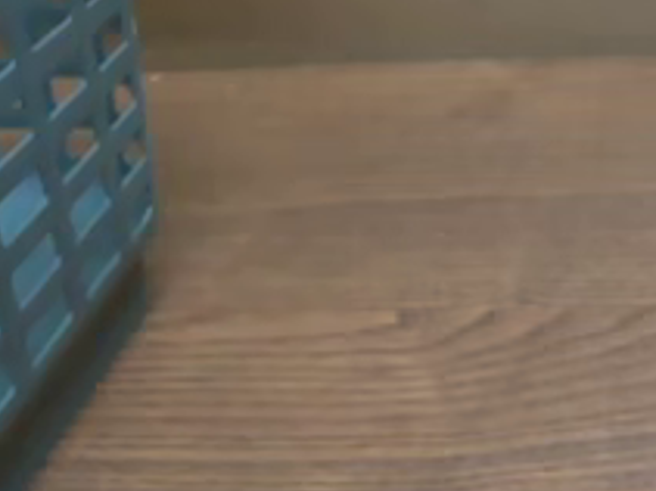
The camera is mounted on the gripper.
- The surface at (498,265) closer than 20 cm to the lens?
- Nope.
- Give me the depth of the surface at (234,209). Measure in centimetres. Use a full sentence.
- Measured from the camera, the surface at (234,209) is 50.8 cm away.
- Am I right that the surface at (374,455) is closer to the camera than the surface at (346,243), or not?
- Yep.
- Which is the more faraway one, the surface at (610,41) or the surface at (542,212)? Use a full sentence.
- Of the surface at (610,41) and the surface at (542,212), the more distant from the viewpoint is the surface at (610,41).
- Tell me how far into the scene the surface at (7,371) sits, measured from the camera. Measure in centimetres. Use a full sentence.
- By my estimate, the surface at (7,371) is 33.2 cm from the camera.
